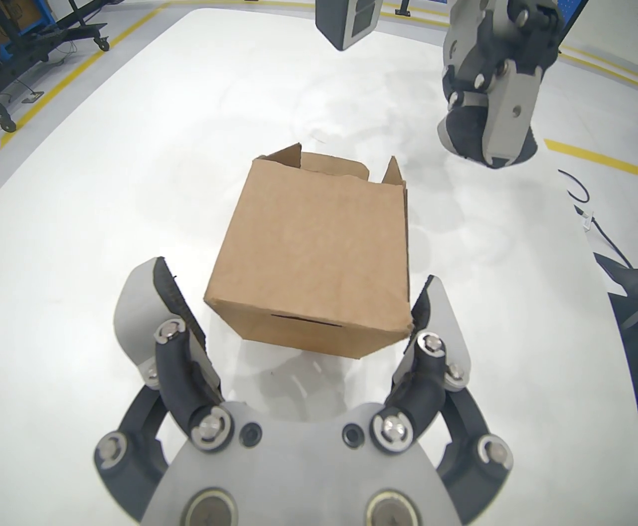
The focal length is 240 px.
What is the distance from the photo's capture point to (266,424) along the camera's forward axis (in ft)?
0.191

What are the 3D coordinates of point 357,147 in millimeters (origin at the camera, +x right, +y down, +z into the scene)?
(58, -132, 259)

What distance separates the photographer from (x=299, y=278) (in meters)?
0.090

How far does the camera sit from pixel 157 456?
67mm

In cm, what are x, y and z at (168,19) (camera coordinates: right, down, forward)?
(-117.3, -213.5, 185.9)

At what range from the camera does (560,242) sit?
223 mm

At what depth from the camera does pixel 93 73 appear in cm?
144.9

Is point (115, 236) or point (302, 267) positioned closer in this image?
point (302, 267)

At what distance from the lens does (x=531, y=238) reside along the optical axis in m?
0.222

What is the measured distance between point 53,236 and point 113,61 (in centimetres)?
225.9

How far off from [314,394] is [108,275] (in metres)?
0.173

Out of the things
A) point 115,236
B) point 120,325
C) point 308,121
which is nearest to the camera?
point 120,325

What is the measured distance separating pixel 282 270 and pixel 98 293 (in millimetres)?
163

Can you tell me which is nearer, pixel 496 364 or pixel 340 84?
pixel 496 364

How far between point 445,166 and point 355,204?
21.5cm

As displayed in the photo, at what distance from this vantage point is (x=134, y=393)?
0.141m

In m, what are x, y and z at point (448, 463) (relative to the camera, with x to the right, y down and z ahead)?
(0.042, 0.058, 0.066)

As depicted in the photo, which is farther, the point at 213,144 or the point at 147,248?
the point at 213,144

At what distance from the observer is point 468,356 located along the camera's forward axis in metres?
0.084

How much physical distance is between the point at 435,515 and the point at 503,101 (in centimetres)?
17.9

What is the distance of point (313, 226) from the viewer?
102 millimetres

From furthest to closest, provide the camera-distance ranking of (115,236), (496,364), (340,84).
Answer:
1. (340,84)
2. (115,236)
3. (496,364)

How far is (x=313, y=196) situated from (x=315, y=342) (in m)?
0.076
